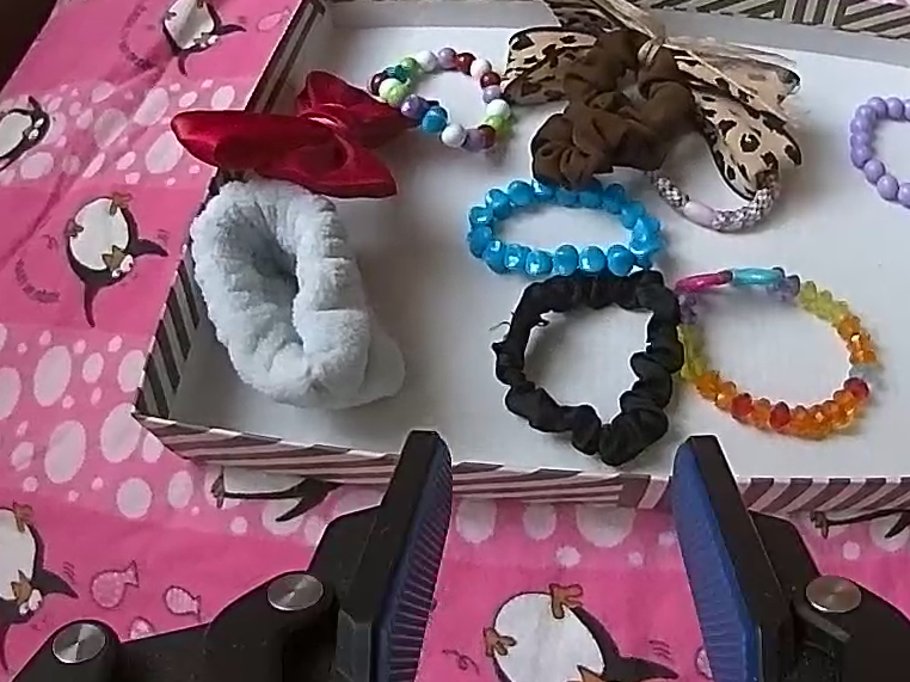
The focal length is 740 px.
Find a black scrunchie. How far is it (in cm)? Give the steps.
Pixel: (637, 426)
Opposite edges: (497, 377), (683, 364)
Apparent size = √((683 − 497)² + (377 − 364)²) = 186 px
Real size ≈ 5.9 cm
Distance = focal length × real size ÷ apparent size = 740 × 5.9 ÷ 186 = 23.5 cm
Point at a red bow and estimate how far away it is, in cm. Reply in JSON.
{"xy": [325, 146], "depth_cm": 23.9}
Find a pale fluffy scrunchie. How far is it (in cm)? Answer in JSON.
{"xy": [271, 259], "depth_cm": 22.6}
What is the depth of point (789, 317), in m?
0.255
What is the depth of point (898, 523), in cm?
21.4
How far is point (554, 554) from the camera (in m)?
0.211
